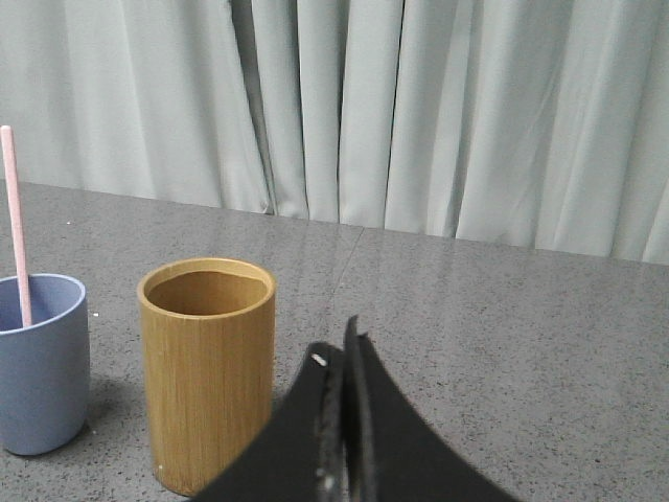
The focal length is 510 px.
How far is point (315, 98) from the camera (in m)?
0.745
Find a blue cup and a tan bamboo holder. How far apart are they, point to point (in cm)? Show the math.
Blue cup: at (45, 356), depth ≈ 32.0 cm
Tan bamboo holder: at (205, 307), depth ≈ 35.9 cm
Offset in the image plane ≈ 9.2 cm
Depth offset = 35.9 - 32.0 = 3.9 cm
Total distance = √(offset in the image plane² + depth offset²) = √(9.2² + 3.9²) = 10.0 cm
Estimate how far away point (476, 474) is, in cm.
6.6
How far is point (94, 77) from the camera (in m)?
0.822
